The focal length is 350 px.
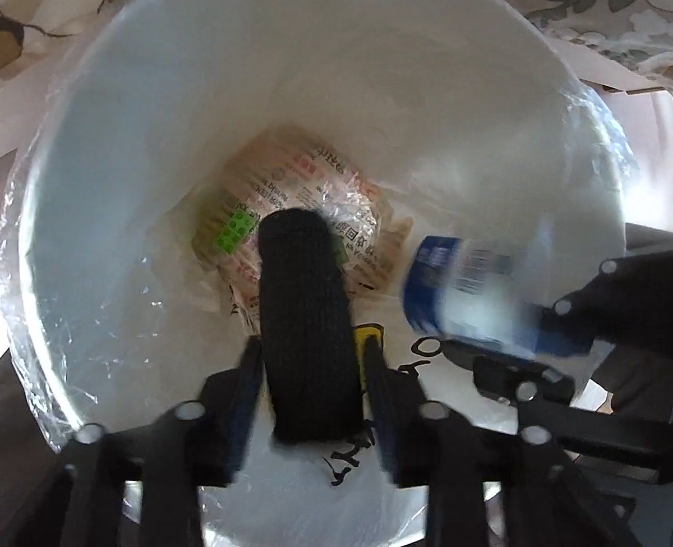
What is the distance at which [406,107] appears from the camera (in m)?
0.19

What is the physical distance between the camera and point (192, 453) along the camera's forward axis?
2.47 inches

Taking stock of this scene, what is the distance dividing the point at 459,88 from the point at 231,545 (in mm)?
227

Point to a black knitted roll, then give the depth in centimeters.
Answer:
[307, 327], 9.6 centimeters

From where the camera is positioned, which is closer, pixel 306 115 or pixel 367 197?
pixel 306 115

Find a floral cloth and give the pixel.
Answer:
(4, 2)

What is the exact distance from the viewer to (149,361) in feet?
0.41

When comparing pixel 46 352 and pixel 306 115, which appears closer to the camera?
pixel 46 352

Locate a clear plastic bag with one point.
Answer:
(32, 294)

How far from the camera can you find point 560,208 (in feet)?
0.50

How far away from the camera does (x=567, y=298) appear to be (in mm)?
113

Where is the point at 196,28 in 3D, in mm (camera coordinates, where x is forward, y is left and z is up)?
(78, 42, 74)

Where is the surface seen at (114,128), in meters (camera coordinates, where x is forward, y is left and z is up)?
(0.083, 0.068, 0.045)

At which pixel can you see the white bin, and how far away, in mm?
(212, 75), 112 mm

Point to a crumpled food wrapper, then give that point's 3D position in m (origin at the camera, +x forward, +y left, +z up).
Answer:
(313, 182), at (0.350, 0.024, 0.095)

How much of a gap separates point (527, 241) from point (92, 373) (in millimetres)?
225

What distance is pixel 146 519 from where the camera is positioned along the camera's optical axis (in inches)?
1.70

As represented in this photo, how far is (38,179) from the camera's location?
0.06 meters

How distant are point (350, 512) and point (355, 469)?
0.03 m

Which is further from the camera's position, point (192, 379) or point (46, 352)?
point (192, 379)

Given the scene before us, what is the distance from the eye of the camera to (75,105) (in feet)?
0.21

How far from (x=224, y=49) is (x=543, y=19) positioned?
5.47 inches
